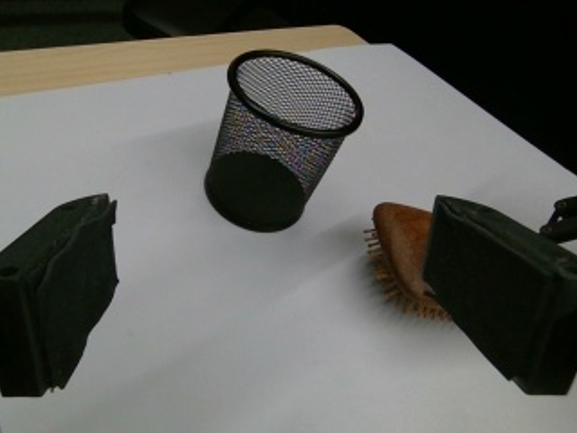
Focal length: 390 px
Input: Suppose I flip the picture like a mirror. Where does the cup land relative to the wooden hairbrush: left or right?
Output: Right.
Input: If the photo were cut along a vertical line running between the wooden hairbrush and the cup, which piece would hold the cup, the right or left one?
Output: Left.
